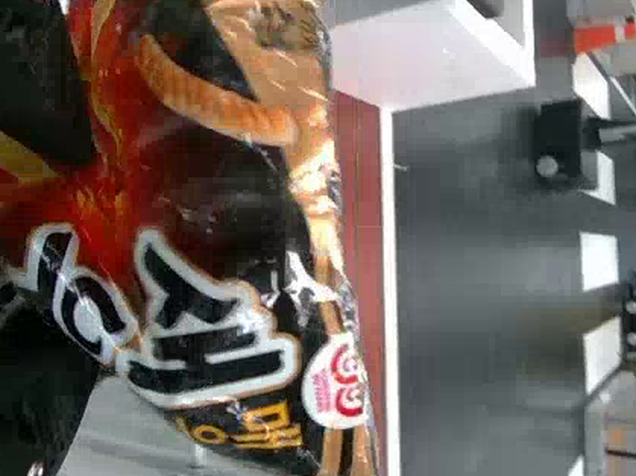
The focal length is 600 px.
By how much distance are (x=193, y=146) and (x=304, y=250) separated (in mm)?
35

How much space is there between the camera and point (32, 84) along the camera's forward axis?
4.89 inches

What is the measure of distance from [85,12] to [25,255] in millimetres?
62

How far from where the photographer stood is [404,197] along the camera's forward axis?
8.416 ft

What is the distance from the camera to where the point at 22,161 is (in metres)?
0.15

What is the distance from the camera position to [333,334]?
145mm

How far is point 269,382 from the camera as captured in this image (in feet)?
0.47

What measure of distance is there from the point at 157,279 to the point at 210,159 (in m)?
0.03

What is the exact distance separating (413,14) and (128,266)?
4.874 feet

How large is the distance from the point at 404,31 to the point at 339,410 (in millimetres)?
1572

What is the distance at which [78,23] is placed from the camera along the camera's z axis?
14.4 centimetres

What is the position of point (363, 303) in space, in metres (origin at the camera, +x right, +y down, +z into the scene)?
(0.174, 0.254, 2.314)

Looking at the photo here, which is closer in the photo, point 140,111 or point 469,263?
point 140,111

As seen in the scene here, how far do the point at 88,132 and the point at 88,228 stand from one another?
2.3 centimetres

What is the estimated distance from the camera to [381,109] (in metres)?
2.39

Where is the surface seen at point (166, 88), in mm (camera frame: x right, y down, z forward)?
(-34, -34, 134)

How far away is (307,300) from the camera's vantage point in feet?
0.46

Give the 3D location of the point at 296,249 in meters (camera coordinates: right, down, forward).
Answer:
(-0.005, 0.003, 0.138)

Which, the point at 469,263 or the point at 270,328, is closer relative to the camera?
the point at 270,328

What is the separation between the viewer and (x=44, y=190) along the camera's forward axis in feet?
0.49
